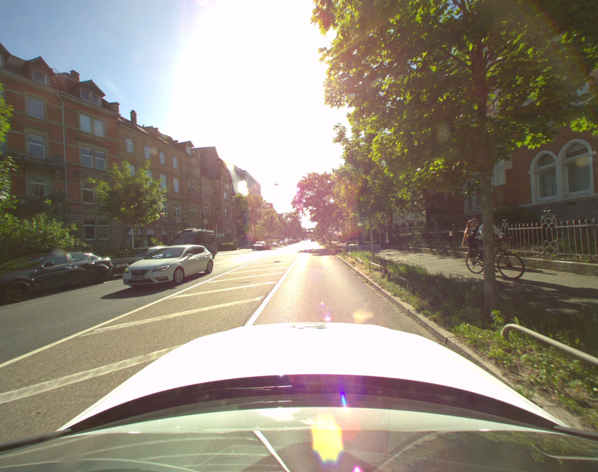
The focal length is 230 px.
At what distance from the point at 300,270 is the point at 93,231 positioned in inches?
1119

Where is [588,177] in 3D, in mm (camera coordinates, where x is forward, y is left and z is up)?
(10166, -13415, 2649)

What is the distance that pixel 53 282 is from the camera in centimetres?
812

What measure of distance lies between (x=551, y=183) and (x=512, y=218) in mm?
3193

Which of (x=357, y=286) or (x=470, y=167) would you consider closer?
(x=470, y=167)

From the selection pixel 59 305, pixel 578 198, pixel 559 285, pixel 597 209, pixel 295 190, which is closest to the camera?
pixel 559 285

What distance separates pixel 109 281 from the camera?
9.82 meters

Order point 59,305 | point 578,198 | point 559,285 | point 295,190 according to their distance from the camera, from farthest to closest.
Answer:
point 295,190
point 578,198
point 59,305
point 559,285

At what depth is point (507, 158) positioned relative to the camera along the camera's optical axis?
3.73m

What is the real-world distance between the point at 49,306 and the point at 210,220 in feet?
127

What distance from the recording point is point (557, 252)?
23.8 feet

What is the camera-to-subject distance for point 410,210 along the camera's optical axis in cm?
2114

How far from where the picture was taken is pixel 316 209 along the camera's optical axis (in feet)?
110

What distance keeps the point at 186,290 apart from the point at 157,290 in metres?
1.07

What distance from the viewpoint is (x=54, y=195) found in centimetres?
2185

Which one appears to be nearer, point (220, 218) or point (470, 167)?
point (470, 167)

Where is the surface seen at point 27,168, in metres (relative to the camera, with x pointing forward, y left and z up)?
(20.95, 24.11, 5.89)

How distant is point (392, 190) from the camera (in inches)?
340

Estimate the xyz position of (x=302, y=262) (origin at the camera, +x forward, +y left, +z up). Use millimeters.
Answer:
(13771, -246, -1569)

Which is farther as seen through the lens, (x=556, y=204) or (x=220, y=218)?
(x=220, y=218)

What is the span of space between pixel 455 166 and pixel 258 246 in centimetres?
3591

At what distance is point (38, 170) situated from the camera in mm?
21521

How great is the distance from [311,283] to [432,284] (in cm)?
342
